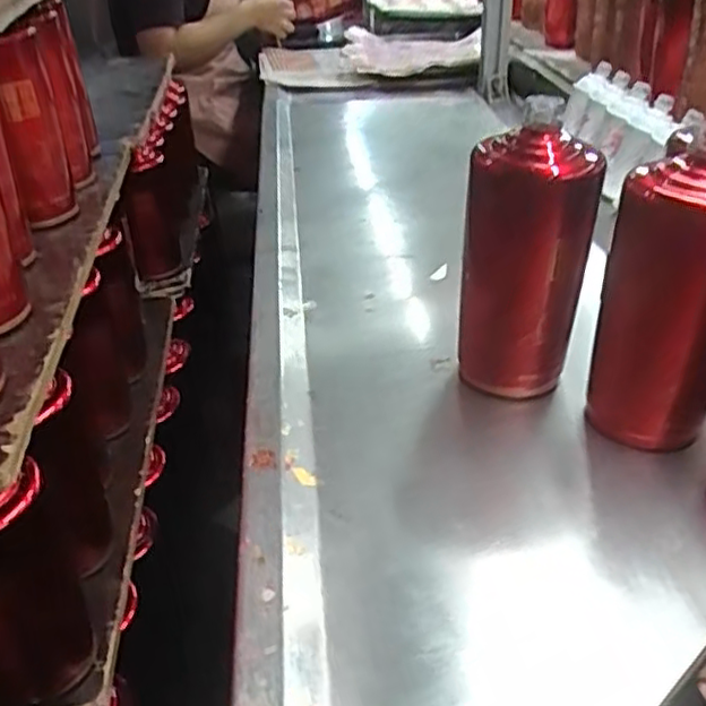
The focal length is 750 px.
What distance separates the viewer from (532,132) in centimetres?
44.0

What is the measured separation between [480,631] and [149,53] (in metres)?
1.047

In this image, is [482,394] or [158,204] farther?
[158,204]

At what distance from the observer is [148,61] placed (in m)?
1.115

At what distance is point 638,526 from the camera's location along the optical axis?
42.6 centimetres

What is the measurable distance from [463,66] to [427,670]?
0.958m

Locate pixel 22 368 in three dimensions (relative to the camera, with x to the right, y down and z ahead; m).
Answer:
(-0.222, 0.010, 0.499)

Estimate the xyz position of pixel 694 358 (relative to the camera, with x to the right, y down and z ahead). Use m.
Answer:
(0.202, 0.003, 0.443)

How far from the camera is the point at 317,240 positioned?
1.507 m

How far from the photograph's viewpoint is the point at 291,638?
0.363 m

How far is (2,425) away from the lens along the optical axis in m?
0.434

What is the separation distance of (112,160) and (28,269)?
0.671 ft

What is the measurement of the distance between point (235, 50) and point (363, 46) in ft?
0.894

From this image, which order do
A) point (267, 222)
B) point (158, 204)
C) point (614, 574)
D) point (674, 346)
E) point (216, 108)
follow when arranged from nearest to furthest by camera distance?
point (614, 574)
point (674, 346)
point (267, 222)
point (158, 204)
point (216, 108)

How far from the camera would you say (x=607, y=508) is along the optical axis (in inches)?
17.21

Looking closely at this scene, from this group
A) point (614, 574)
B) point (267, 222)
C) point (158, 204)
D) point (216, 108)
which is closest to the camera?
point (614, 574)

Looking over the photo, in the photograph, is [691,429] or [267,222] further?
[267,222]

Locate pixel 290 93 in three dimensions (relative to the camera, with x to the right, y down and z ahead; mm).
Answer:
(-89, -370, 1062)

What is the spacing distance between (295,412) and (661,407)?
0.237m

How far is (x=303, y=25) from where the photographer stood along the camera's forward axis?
1.173m

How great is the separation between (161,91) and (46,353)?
65.5 cm

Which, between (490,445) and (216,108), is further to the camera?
(216,108)

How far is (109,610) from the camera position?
585 mm
